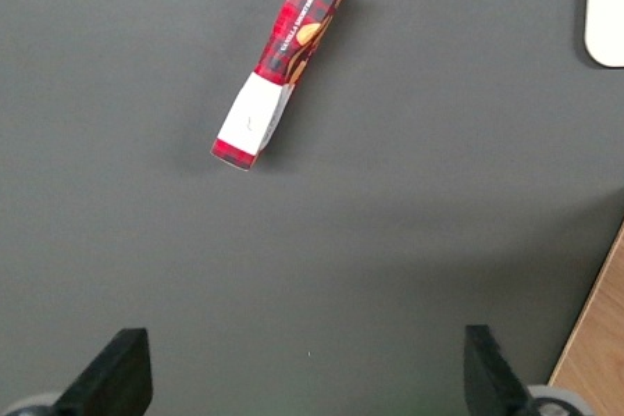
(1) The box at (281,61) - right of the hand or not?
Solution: No.
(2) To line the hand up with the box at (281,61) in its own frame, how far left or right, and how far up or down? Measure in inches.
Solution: It's 1.7 in left and 3.3 in up in the gripper's frame.
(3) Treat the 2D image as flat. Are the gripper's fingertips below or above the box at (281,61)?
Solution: The gripper's fingertips appear below the box at (281,61) in the 2D image.
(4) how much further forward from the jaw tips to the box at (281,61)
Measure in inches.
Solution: Still 14.4 in.
